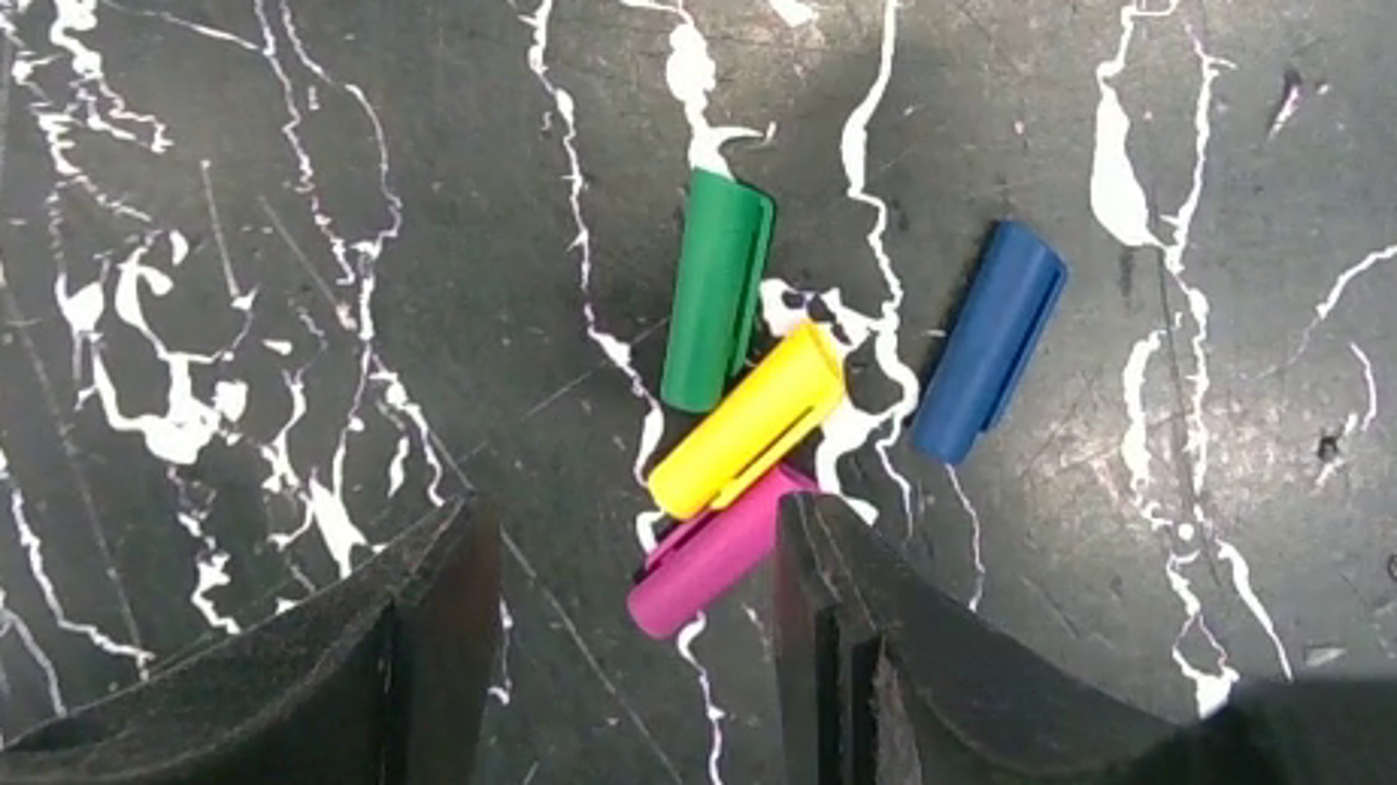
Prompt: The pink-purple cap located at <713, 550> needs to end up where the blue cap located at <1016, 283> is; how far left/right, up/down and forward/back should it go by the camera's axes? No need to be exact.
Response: right: 50 mm, up: 47 mm, back: 19 mm

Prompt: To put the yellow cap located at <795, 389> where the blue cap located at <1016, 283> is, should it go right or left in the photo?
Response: right

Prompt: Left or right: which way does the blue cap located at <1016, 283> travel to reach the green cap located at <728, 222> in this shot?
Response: left

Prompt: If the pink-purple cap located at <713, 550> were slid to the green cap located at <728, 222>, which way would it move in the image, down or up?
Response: up

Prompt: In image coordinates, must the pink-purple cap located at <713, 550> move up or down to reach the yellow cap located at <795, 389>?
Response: up

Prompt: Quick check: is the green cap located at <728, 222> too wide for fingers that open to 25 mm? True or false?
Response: false

